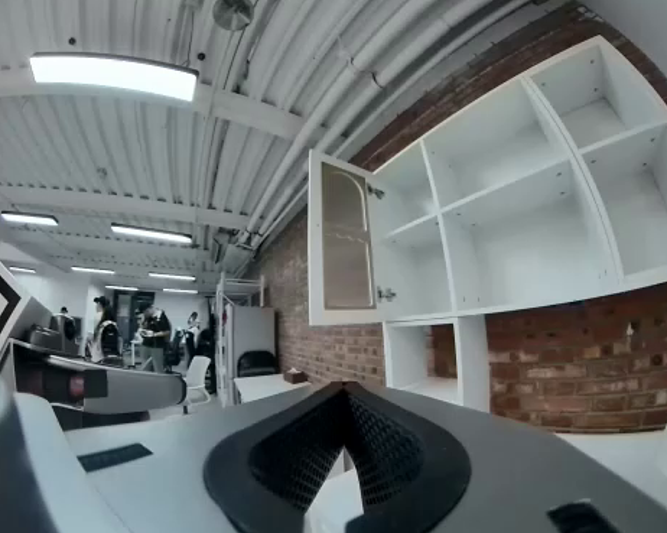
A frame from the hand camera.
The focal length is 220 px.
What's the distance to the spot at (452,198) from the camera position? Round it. Estimated at 0.70 m.
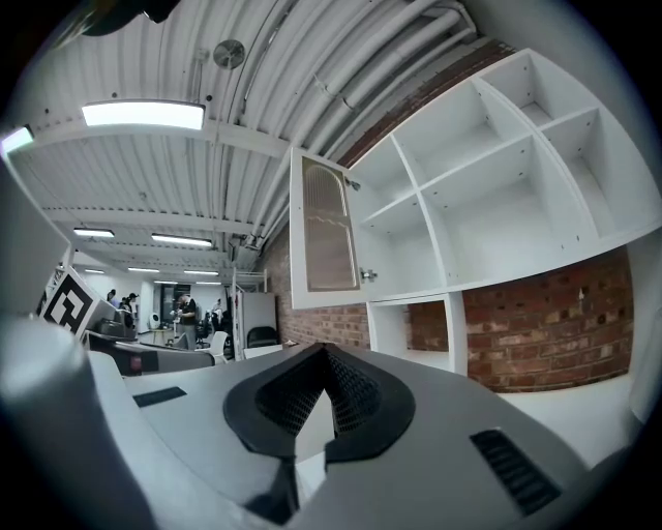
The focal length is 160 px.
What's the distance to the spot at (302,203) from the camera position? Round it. Estimated at 0.52 m.
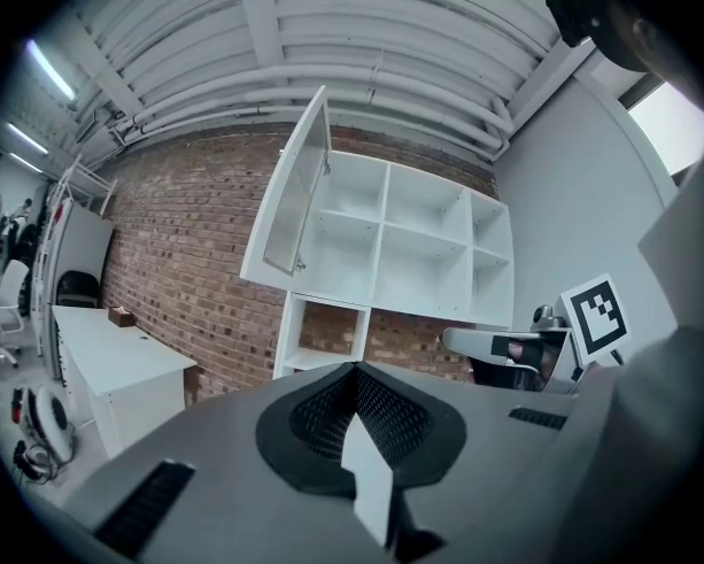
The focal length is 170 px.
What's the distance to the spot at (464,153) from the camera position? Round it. Estimated at 1.15 m.
